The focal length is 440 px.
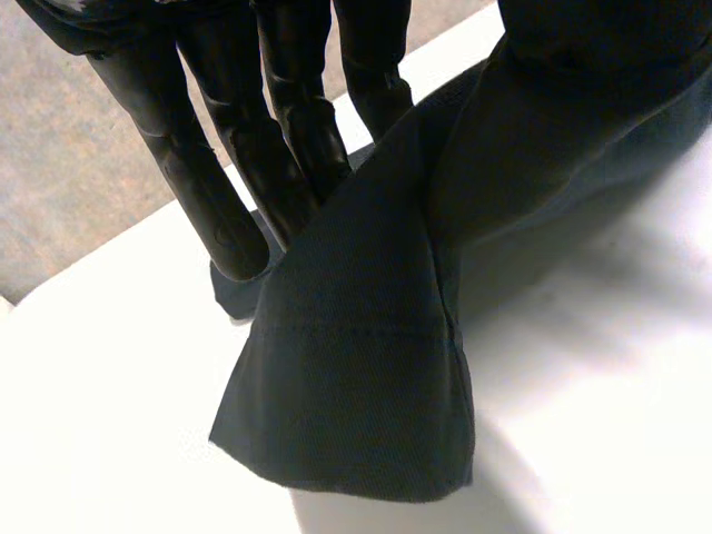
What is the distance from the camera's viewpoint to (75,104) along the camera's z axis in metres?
0.679

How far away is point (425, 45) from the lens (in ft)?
2.854

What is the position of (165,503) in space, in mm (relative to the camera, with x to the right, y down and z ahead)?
(-119, 144, 268)

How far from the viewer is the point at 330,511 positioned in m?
0.221

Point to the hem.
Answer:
(346, 435)

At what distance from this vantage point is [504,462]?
0.205 m

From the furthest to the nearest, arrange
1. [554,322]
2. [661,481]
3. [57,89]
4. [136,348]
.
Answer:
1. [57,89]
2. [136,348]
3. [554,322]
4. [661,481]

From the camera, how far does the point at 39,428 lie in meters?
0.392

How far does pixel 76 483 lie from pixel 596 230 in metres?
0.406

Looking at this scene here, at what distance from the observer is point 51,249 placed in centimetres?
74.7

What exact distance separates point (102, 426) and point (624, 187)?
44.2 cm

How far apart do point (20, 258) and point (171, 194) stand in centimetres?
26.8

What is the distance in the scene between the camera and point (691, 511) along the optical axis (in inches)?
6.53

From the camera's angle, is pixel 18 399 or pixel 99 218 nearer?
pixel 18 399

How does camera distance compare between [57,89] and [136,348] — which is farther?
[57,89]

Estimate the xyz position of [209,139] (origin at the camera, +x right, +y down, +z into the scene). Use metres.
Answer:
(-0.265, -0.236, 0.782)

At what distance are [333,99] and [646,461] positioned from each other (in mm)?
801

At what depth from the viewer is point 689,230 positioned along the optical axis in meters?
0.256
